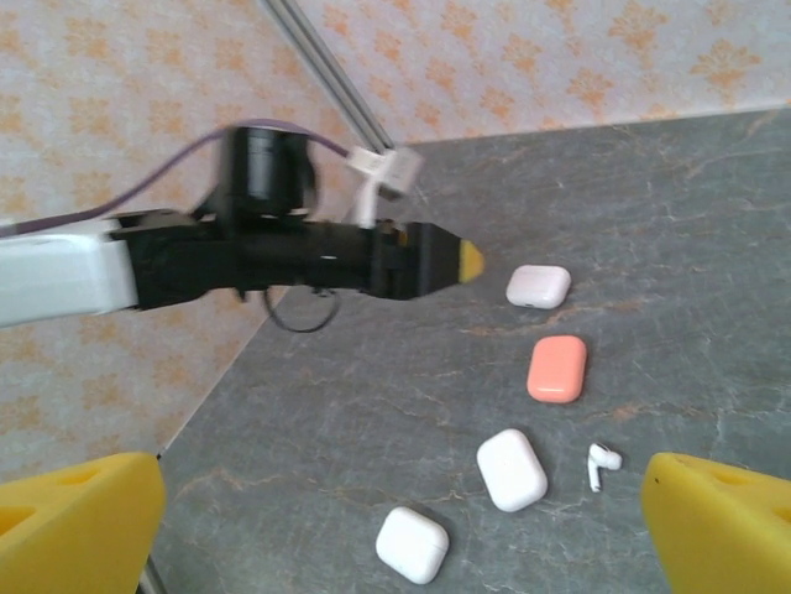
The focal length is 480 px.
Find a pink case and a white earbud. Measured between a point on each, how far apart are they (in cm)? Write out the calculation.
Pink case: pixel (556, 374), depth ~ 39.3 cm
White earbud: pixel (600, 457), depth ~ 34.2 cm
Gap in the image plane ~ 5.3 cm
Depth gap = 39.3 - 34.2 = 5.1 cm
Straight-line distance = sqrt(gap in the image plane**2 + depth gap**2) = sqrt(5.3**2 + 5.1**2) = 7.4 cm
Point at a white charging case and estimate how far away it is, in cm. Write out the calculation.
Location: (539, 287)
Opposite edges: (508, 285), (567, 288)
Apparent span = sqrt((567 - 508)**2 + (288 - 285)**2) = 59 px
Real span ~ 5.7 cm
Depth = focal length * real span / apparent span = 480 * 5.7 / 59 = 46.4 cm
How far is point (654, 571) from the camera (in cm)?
29.6
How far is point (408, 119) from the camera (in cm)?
83.9
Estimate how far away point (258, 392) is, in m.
0.640
